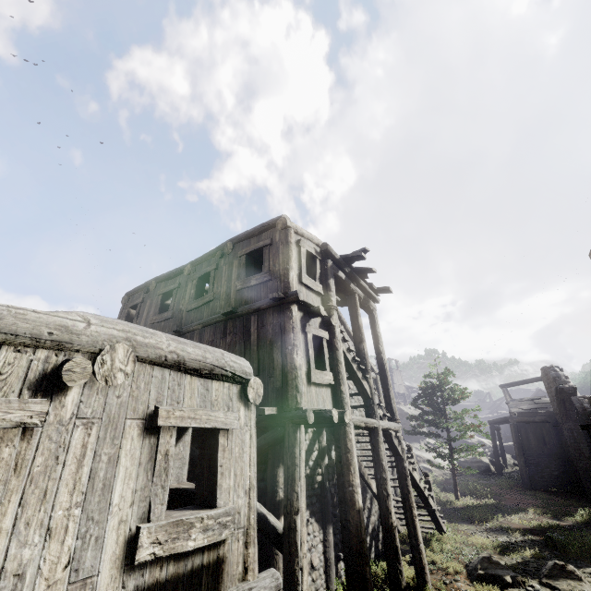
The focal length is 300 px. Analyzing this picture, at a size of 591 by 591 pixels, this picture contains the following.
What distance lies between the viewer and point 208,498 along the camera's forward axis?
3.79 metres

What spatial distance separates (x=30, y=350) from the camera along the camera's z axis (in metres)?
2.65

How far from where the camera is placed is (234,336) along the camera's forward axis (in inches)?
327

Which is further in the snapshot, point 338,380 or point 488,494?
point 488,494

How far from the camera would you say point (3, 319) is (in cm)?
250

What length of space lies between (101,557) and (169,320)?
8.55m

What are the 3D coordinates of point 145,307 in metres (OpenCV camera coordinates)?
(-6.11, 0.47, 12.02)

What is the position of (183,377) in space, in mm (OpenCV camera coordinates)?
(-1476, 1075, 3887)

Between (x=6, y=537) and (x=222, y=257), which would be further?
(x=222, y=257)

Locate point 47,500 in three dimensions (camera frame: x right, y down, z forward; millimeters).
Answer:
(-2065, 1703, 2461)

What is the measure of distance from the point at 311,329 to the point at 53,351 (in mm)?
5996

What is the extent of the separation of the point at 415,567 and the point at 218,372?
10.6 metres

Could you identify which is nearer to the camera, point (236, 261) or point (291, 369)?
point (291, 369)

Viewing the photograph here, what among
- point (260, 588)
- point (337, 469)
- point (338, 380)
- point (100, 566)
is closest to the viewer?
point (100, 566)

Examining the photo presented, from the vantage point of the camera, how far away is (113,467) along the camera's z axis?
2.91m

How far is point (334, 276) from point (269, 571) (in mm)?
8061

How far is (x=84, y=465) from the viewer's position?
8.95 feet

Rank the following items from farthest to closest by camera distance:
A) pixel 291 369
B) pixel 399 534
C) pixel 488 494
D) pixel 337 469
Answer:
1. pixel 488 494
2. pixel 399 534
3. pixel 337 469
4. pixel 291 369

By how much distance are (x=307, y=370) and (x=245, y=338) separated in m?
1.92

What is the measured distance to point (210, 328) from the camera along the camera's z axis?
900 cm

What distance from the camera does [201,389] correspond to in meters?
4.08

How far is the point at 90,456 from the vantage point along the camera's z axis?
9.14 feet

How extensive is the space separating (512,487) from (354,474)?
23579 millimetres
